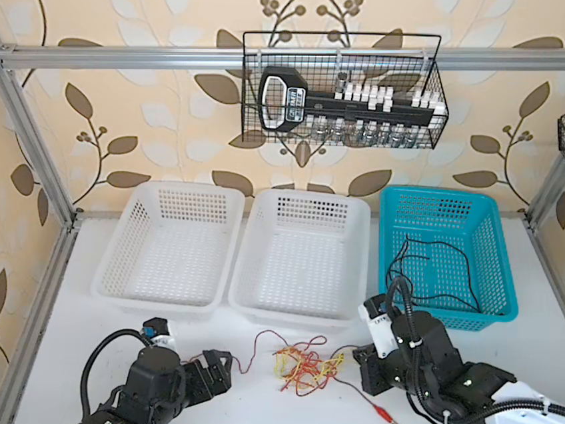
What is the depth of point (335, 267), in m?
1.118
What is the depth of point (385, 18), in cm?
88.2
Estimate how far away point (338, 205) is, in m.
1.118
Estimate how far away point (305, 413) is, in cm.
89.6
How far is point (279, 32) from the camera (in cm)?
91.0
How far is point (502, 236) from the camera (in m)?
1.049
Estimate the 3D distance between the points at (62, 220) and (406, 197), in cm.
85.3
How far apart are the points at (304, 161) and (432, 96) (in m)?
0.374
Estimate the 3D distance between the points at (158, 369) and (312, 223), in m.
0.632
